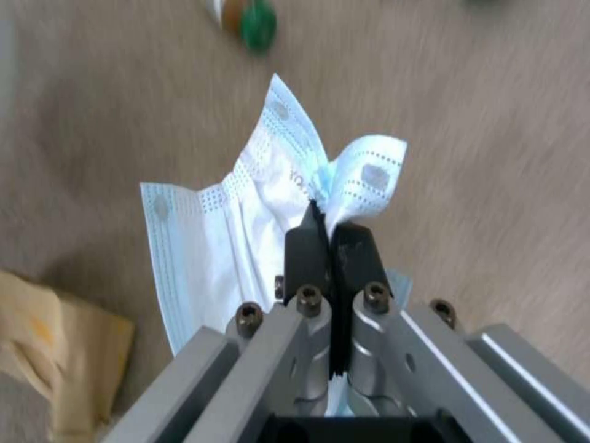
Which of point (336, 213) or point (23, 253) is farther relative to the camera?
point (23, 253)

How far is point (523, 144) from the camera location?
291mm

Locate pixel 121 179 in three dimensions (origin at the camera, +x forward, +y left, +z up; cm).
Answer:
(32.2, 18.7, 3.5)

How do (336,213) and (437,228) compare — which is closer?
(336,213)

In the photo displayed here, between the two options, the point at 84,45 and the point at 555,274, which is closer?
the point at 555,274

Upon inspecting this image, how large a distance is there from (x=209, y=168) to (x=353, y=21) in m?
0.195

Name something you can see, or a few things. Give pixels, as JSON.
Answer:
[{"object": "pale blue face mask", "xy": [258, 203]}]

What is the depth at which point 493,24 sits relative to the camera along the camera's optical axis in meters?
0.309

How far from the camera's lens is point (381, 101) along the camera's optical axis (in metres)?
0.309

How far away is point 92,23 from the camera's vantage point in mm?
351

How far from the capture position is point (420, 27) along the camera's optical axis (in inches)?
12.42

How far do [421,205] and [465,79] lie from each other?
11.1cm

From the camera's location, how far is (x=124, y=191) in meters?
0.320

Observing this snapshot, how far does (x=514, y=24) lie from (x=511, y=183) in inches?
5.04

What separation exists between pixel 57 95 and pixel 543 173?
0.520 m

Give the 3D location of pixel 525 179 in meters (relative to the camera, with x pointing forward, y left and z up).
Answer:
(0.287, -0.222, 0.031)

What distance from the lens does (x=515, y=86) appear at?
0.982 feet

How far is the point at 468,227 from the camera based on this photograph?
0.287 m
